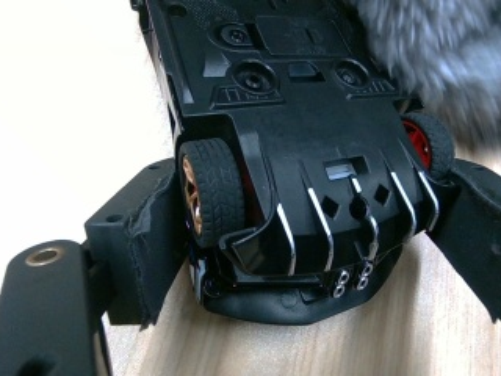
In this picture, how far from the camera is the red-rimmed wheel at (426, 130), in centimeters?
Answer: Looks like 8.1 cm.
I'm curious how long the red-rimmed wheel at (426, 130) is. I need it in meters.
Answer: Probably 0.016 m.
